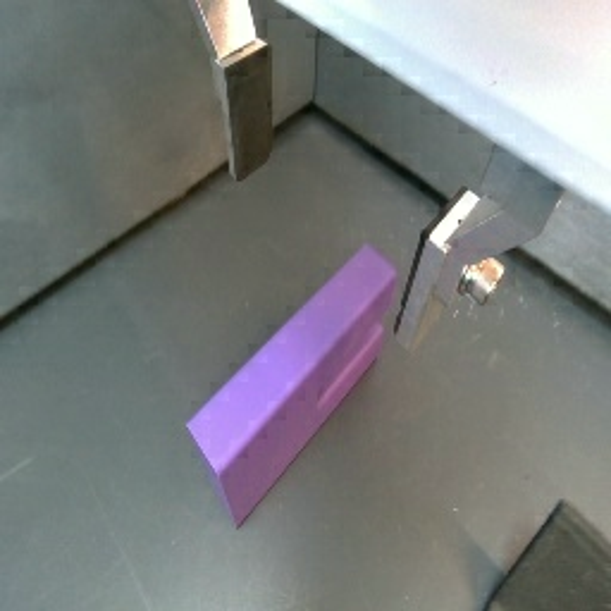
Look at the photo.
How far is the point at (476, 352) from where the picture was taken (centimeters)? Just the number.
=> 21.1
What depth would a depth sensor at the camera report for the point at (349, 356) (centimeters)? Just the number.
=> 17.6
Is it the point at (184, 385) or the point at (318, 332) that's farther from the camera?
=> point at (184, 385)
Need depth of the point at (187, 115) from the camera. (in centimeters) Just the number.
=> 26.3
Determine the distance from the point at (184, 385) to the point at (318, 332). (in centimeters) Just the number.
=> 8.7
